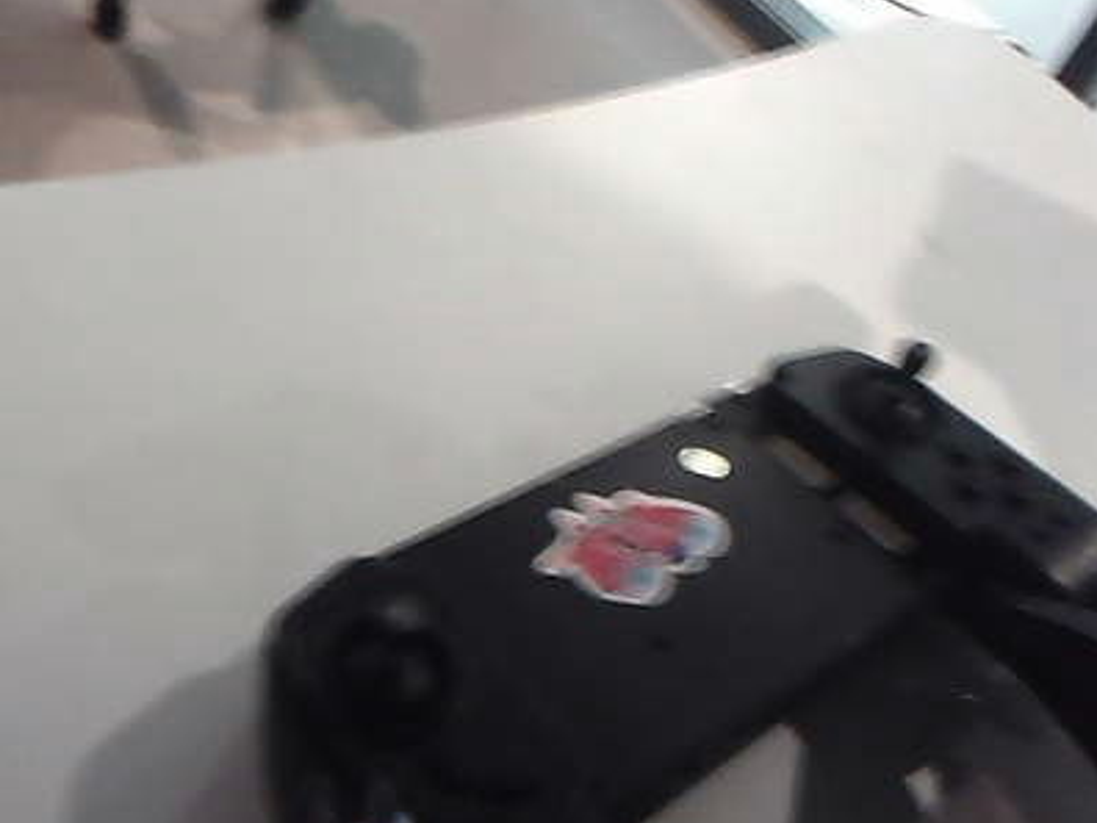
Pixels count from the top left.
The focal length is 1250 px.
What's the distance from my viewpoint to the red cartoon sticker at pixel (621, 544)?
about 323 mm
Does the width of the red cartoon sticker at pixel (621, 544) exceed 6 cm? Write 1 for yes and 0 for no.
0
